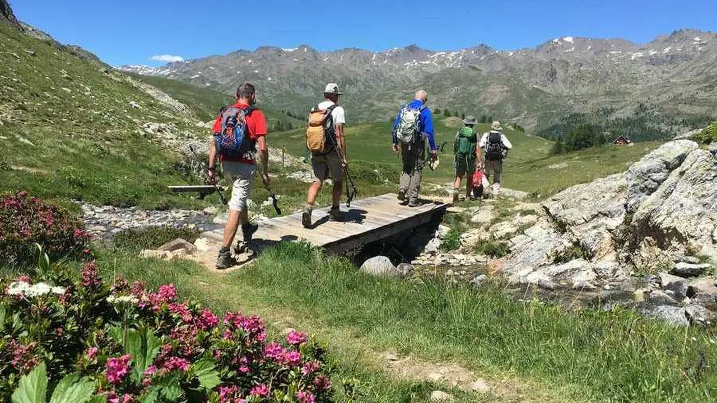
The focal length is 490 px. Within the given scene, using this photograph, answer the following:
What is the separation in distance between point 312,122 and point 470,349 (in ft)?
20.7

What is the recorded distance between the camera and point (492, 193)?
762 inches

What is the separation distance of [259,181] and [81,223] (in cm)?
1627

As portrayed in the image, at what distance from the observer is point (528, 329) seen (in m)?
5.51

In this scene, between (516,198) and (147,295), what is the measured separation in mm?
18627

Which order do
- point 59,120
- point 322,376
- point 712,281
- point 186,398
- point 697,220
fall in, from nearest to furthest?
point 186,398 → point 322,376 → point 712,281 → point 697,220 → point 59,120

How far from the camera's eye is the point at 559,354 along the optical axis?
494 cm

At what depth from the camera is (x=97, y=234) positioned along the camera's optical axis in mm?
12859

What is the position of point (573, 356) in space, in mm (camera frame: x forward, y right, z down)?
(4848, 2123, 1532)

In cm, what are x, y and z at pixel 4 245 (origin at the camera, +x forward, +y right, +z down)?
(730, -525, 65)

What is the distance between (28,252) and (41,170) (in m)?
11.9

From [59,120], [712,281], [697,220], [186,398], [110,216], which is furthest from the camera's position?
[59,120]

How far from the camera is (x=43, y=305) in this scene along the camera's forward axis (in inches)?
113

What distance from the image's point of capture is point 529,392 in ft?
14.7

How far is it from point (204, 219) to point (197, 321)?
1433 centimetres

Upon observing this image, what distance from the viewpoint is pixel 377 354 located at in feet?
17.4

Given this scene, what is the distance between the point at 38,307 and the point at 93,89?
121 ft

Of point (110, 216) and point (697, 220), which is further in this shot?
point (110, 216)

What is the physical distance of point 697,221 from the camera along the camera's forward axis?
946 centimetres

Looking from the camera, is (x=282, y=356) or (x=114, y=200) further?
(x=114, y=200)

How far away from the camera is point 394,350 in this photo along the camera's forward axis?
538 cm

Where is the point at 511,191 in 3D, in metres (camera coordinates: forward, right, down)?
(25.95, 8.05, -0.55)

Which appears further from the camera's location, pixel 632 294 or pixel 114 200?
pixel 114 200
